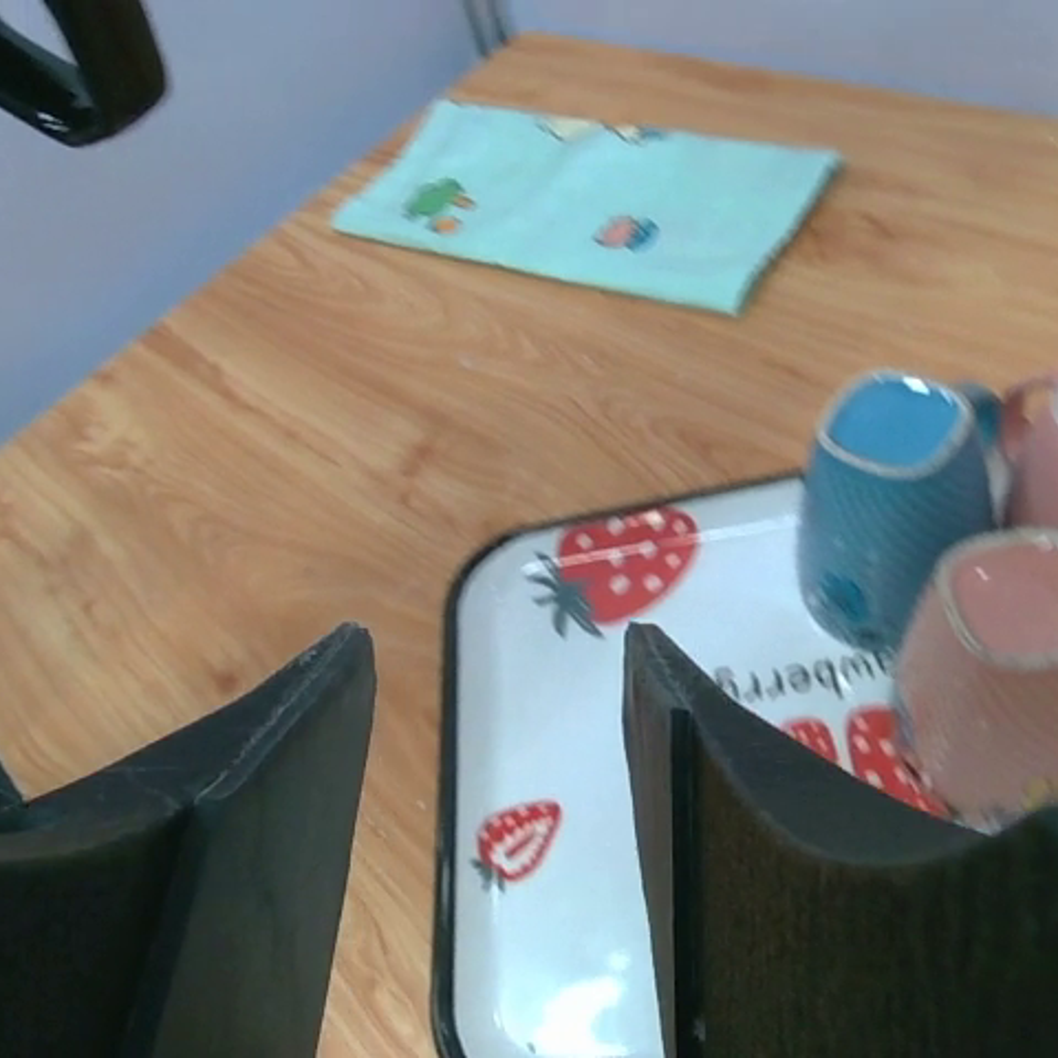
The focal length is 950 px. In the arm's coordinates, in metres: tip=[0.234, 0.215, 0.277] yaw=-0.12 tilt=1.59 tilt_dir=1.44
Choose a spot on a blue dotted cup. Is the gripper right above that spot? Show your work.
Blue dotted cup: at (895, 483)
Going straight down, the gripper lands at: (705, 1043)
Offset right in the image ≈ 0.100 m
Offset up in the image ≈ 0.150 m
Image right, in the arm's axes = (cos(yaw), sin(yaw)) = (cos(-0.12), sin(-0.12)) = (0.993, -0.120)
Image up, in the arm's axes = (-sin(yaw), cos(yaw)) = (0.120, 0.993)
Move = offset right × image right + offset up × image up = 0.100 × (0.993, -0.120) + 0.150 × (0.120, 0.993) = (0.117, 0.137) m
Goal = tip + move = (0.234, 0.215) + (0.117, 0.137) = (0.351, 0.352) m
Length of the move = √(0.117² + 0.137²) = 0.180 m
Lined up (within 0.02 m)? 0.180 ≥ 0.02, so no
